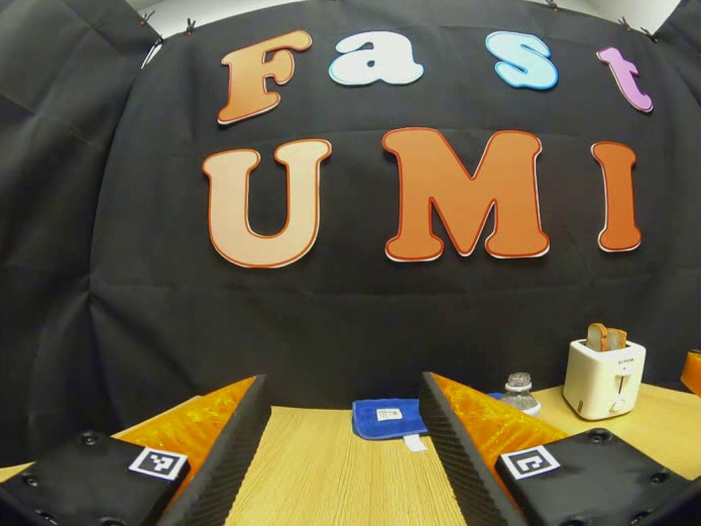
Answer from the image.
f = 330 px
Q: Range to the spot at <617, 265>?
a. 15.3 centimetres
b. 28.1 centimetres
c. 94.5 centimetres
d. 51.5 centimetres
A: b.
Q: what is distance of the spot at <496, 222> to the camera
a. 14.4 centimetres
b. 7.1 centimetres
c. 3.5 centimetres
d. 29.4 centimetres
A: d.
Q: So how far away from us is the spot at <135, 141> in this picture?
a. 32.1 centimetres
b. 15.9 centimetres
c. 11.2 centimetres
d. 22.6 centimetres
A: a.
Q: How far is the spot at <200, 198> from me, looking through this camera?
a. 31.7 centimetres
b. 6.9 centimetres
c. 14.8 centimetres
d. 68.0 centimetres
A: a.
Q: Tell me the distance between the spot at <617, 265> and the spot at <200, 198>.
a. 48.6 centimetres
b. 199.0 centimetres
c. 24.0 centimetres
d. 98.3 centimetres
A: a.
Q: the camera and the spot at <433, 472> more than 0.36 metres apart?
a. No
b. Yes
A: a.
